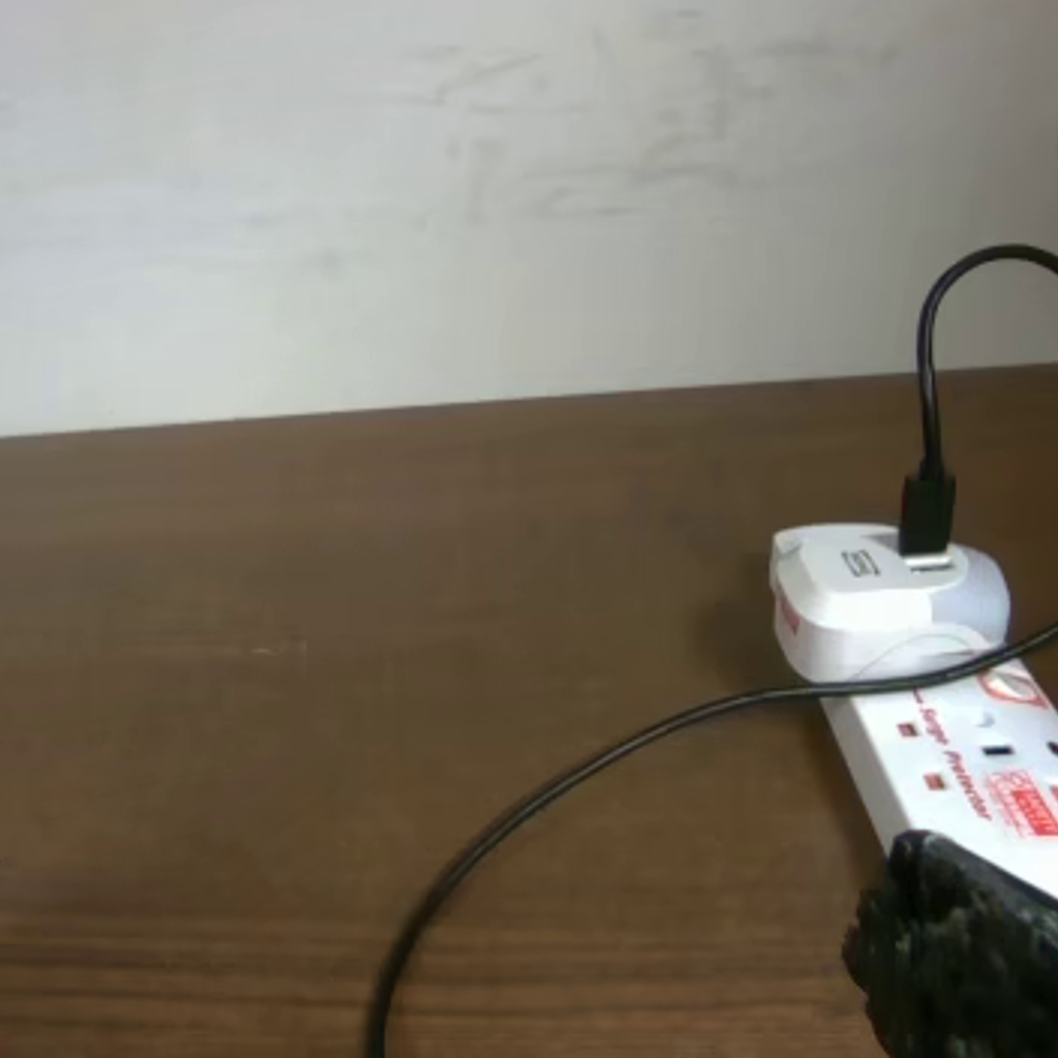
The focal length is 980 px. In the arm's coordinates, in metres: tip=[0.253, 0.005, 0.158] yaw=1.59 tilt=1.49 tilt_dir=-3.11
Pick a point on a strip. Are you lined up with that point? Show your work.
Strip: at (1005, 795)
Where the gripper would land if lowered straight down: below the image
Offset right in the image ≈ 0.151 m
Offset up in the image ≈ 0.136 m
Image right, in the arm's axes = (cos(yaw), sin(yaw)) = (cos(1.59), sin(1.59)) = (-0.019, 1.000)
Image up, in the arm's axes = (-sin(yaw), cos(yaw)) = (-1.000, -0.019)
Move = offset right × image right + offset up × image up = 0.151 × (-0.019, 1.000) + 0.136 × (-1.000, -0.019) = (-0.139, 0.148) m
Goal = tip + move = (0.253, 0.005) + (-0.139, 0.148) = (0.114, 0.153) m
Length of the move = √((-0.139)² + 0.148²) = 0.203 m
Lined up (within 0.02 m)? 0.203 ≥ 0.02, so no
